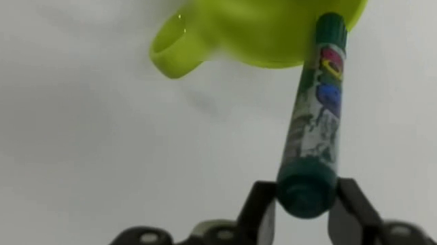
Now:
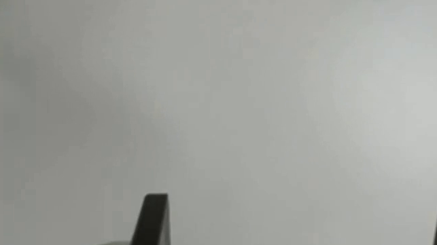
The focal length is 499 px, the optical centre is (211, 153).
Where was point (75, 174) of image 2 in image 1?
hidden
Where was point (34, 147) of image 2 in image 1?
hidden
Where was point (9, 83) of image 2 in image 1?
[282, 119]
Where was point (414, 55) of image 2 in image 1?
out of view
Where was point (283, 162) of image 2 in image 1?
out of view
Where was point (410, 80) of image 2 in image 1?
out of view
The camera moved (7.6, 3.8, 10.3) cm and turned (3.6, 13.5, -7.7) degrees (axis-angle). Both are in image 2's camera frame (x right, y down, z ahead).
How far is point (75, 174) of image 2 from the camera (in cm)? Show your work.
Match in image 1: hidden, so can't triangulate
Estimated depth ≈ 30.5 cm
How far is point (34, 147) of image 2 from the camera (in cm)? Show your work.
Match in image 1: hidden, so can't triangulate
Estimated depth ≈ 29.0 cm
